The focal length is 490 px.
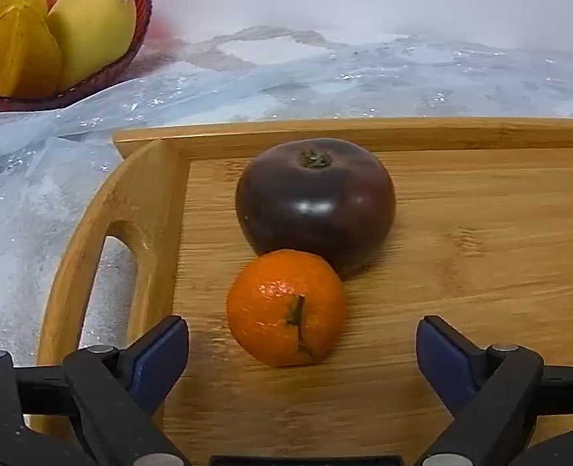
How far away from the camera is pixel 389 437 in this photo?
15.3 cm

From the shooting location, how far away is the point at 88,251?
17.5 cm

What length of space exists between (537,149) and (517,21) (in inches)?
14.47

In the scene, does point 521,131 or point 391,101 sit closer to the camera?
point 521,131

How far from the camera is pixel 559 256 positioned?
0.691 ft

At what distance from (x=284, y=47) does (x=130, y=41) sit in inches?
6.21

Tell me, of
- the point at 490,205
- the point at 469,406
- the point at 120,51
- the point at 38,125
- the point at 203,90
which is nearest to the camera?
the point at 469,406

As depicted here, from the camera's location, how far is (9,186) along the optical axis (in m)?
0.268

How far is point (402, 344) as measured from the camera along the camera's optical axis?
0.594 ft

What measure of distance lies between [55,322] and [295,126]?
0.171 meters

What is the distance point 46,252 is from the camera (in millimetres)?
226

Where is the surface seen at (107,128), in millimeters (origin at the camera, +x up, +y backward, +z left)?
(67, -301, 117)

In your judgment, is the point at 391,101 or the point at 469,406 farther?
the point at 391,101

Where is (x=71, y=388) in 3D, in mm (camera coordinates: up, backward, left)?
(-30, -86, 42)

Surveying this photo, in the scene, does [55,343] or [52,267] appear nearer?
[55,343]

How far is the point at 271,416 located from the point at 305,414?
0.012 m

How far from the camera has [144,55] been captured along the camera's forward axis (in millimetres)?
471

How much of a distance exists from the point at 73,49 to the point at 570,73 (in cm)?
46.4

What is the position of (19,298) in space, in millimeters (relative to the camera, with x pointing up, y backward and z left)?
(-32, -205, 124)

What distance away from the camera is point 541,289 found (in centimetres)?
19.7

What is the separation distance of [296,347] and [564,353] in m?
0.109

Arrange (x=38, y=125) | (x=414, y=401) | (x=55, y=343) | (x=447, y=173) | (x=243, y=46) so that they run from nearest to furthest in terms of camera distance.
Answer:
(x=55, y=343), (x=414, y=401), (x=447, y=173), (x=38, y=125), (x=243, y=46)

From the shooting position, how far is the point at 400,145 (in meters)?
0.274
